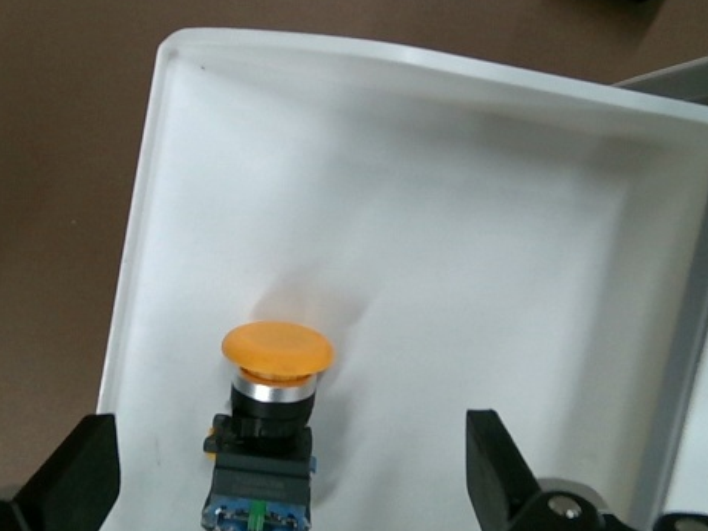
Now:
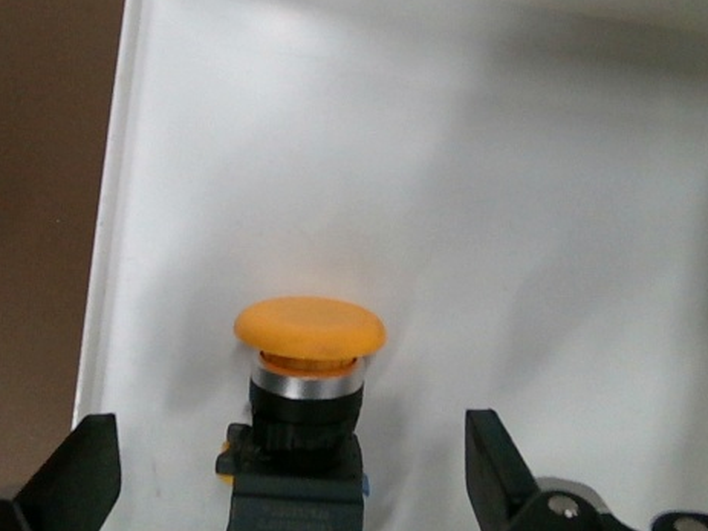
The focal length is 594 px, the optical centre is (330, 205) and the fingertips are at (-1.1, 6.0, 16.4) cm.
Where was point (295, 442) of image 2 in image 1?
[261, 432]
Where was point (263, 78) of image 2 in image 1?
[255, 154]
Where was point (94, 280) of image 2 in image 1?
[117, 301]
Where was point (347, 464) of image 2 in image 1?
[300, 449]
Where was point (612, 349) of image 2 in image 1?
[511, 371]
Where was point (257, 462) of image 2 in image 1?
[234, 445]
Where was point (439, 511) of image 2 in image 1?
[371, 488]
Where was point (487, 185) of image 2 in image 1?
[422, 243]
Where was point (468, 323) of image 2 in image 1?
[401, 347]
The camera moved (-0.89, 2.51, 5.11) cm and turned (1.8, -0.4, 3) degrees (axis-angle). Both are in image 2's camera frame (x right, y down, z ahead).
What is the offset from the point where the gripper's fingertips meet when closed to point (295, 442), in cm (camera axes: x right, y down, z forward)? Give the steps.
In image 1: (261, 432)
Lens distortion: small, but the point shifts too little to triangulate reliably
Depth by eye ~ 14.2 cm
Right of the camera = (x - centre x) * depth / focal length = (295 - 330) * 14.2 / 594 = -0.8 cm
Down from the camera = (y - centre y) * depth / focal length = (442 - 205) * 14.2 / 594 = 5.7 cm
From the fingertips = (right, down, depth) - fingertips = (-0.8, 5.7, 14.2) - (-1.1, 6.0, 16.4) = (0.3, -0.3, -2.2) cm
If I closed now, would that point be between the fingertips? yes
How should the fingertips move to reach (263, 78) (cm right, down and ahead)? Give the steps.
In image 1: (255, 154)
Lens distortion: small
Without the rotation = (255, 154) rotated by (-1.8, 0.4, -3) degrees = (257, 177)
Parallax in y = 177 - 78 = 99 px
Pixels from centre = 177 - 205 = -28 px
Depth = (focal length * move down - pixels from centre * move ahead) / parallax = (594 * 2.51 - (-28) * 5.11) / 99 = (1490.94 - (-143.08)) / 99 = 1634.02 / 99 = 16.5 cm
Right of the camera = (x - centre x) * depth / focal length = (263 - 330) * 16.5 / 594 = -1.9 cm
Down from the camera = (y - centre y) * depth / focal length = (78 - 205) * 16.5 / 594 = -3.5 cm
From the fingertips = (right, down, depth) - fingertips = (-1.9, -3.5, 16.5) - (-1.1, 6.0, 16.4) = (-0.8, -9.5, 0.1) cm
If I closed now, would that point be between the fingertips? no
